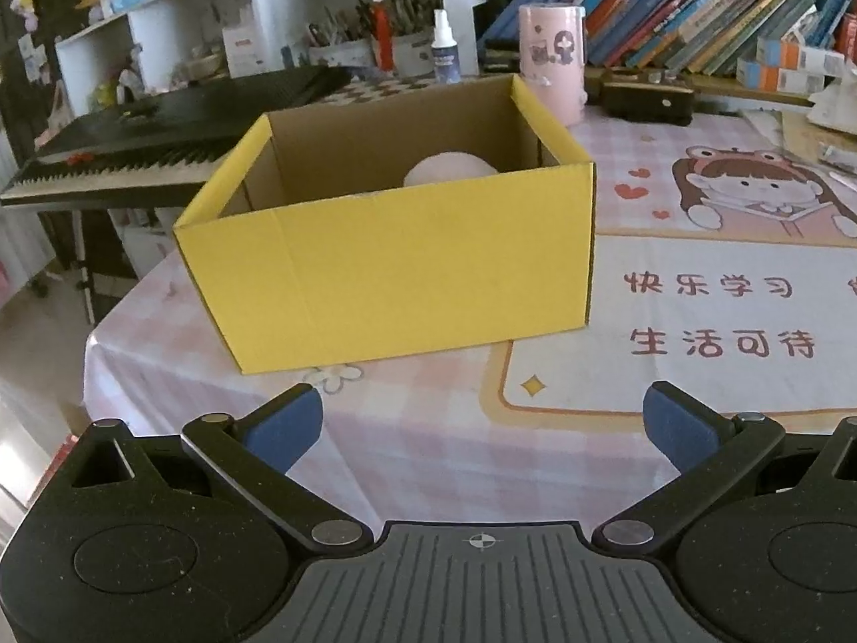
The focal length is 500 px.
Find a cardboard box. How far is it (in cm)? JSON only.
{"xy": [314, 262], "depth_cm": 26.3}
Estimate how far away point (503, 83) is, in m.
0.428
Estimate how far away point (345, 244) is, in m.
0.260
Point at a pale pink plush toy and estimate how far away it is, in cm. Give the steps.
Position in the image: (447, 166)
Opposite edges: (409, 172), (485, 162)
Span in pixels = sqrt((485 - 409)^2 + (172 - 162)^2) = 77 px
Actual span: about 6.1 cm
Depth = focal length * actual span / span in pixels = 500 * 6.1 / 77 = 39.6 cm
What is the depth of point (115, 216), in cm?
122.9
